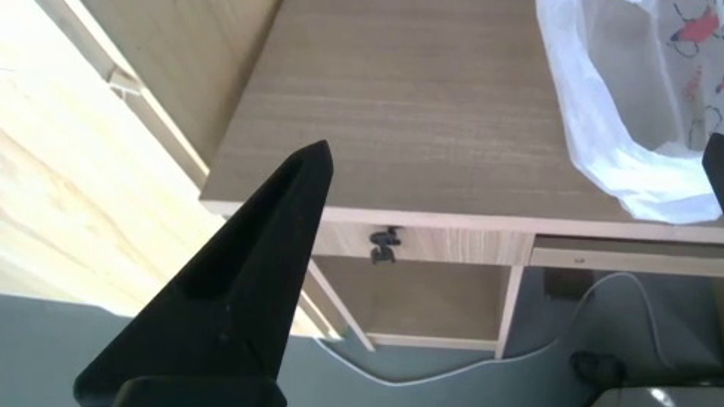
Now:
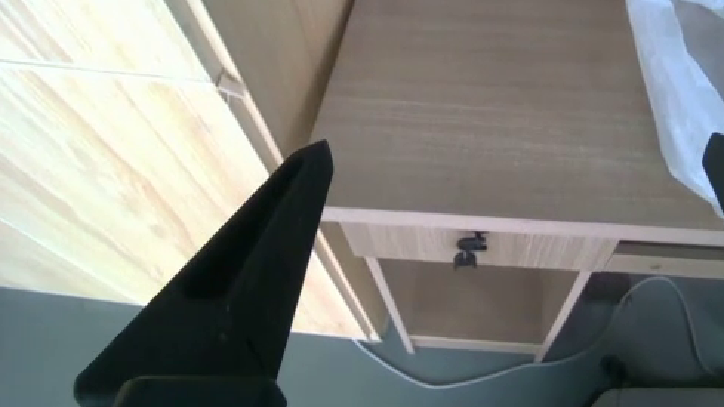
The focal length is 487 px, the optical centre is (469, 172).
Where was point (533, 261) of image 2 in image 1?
[457, 255]
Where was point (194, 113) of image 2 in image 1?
[94, 109]
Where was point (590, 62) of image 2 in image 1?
[512, 57]
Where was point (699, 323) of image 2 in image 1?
[659, 318]
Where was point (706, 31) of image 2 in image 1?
[629, 25]
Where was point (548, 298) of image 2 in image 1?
[500, 294]
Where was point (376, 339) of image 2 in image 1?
[336, 337]
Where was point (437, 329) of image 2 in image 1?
[394, 326]
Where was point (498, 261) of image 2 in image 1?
[422, 256]
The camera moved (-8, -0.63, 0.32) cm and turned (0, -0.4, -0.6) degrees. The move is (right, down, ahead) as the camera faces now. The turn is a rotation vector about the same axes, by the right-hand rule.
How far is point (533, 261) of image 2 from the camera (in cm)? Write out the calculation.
Match in image 1: (457, 255)
Lens distortion: small
Corrected for the turn = (457, 255) rotated by (0, 0.4, 0.6) degrees = (460, 255)
Parallax in x = 460 − 533 = -73 px
Pixels from centre = 460 − 469 = -9 px
Depth = (focal length × move right − pixels from centre × move ahead) ÷ parallax = (487 × (-8) − (-9) × 0.32) ÷ (-73) = (-3896 − (-2.88)) ÷ (-73) = -3893.12 ÷ (-73) = 53.3 cm
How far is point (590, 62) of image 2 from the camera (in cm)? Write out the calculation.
Match in image 1: (512, 57)
Lens distortion: small
Corrected for the turn = (512, 57) rotated by (0, 0.4, 0.6) degrees = (517, 57)
Parallax in x = 517 − 590 = -73 px
Pixels from centre = 517 − 469 = 48 px
Depth = (focal length × move right − pixels from centre × move ahead) ÷ parallax = (487 × (-8) − 48 × 0.32) ÷ (-73) = (-3896 − 15.36) ÷ (-73) = -3911.36 ÷ (-73) = 53.6 cm
